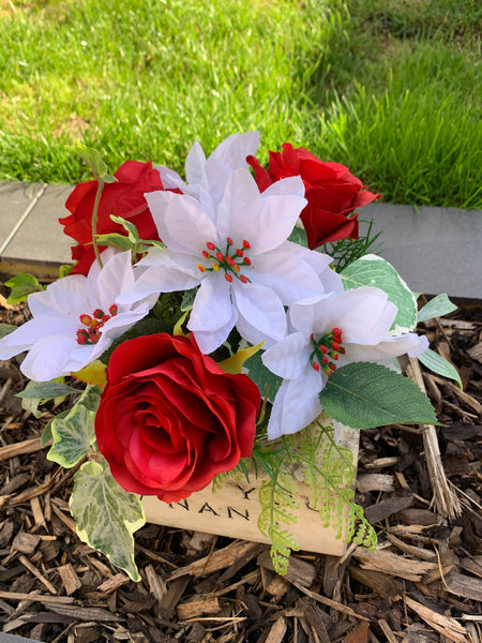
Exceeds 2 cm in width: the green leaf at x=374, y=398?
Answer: yep
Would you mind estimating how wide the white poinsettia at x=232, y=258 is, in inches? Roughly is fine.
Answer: The breadth of the white poinsettia at x=232, y=258 is about 5 in.
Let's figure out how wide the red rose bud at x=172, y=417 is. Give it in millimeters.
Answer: In reality, the red rose bud at x=172, y=417 is 100 mm wide.
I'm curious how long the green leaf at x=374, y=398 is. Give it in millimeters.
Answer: The overall length of the green leaf at x=374, y=398 works out to 72 mm.
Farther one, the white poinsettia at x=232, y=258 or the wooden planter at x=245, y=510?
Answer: In terms of distance to the camera, between the white poinsettia at x=232, y=258 and the wooden planter at x=245, y=510 the larger belongs to the wooden planter.
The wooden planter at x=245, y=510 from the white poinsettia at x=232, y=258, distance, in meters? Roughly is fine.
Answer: The wooden planter at x=245, y=510 and the white poinsettia at x=232, y=258 are 0.25 m apart.
